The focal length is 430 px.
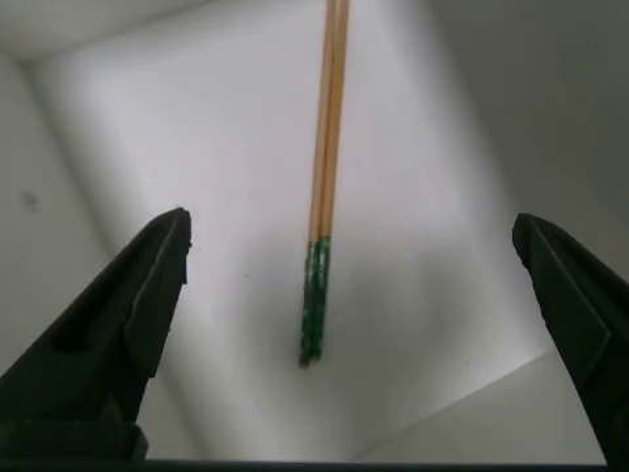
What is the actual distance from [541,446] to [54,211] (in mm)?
273

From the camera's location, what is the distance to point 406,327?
266 millimetres

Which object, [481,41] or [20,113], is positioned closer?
[20,113]

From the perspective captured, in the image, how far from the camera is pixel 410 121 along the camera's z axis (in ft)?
0.90

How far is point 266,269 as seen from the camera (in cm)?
25.8

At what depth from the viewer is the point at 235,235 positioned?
10.10 inches

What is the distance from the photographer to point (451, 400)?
267 millimetres

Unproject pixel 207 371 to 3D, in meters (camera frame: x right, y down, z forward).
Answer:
(-0.063, 0.081, 0.254)

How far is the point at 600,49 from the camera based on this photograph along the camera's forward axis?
27.8 centimetres

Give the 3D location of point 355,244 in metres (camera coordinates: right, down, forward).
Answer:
(0.026, 0.005, 0.266)

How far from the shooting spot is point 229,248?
0.840 ft

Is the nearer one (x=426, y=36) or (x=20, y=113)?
(x=20, y=113)

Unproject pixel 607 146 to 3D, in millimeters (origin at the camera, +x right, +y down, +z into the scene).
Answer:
(199, -61, 282)

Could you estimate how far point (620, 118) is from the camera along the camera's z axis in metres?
0.28

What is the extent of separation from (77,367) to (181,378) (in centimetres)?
19.2

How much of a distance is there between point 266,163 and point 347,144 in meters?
0.05

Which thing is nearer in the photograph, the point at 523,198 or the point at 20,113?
the point at 20,113

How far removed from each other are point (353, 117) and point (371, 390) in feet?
0.56

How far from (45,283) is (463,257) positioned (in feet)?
0.75

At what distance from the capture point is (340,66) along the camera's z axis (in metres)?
0.27

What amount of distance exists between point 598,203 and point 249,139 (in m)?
0.23
